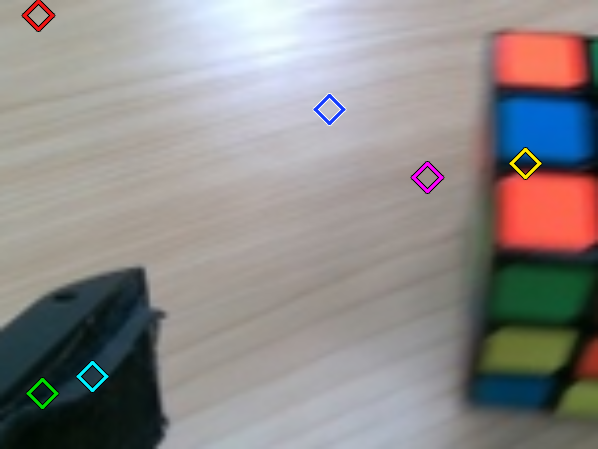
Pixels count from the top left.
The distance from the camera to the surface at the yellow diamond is eleven centimetres.
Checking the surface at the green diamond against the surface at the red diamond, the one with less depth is the surface at the green diamond.
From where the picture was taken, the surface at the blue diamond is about twenty-one centimetres away.
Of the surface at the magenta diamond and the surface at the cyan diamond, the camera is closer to the surface at the cyan diamond.
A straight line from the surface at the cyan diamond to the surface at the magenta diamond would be thirteen centimetres long.
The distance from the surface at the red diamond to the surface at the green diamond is twenty centimetres.
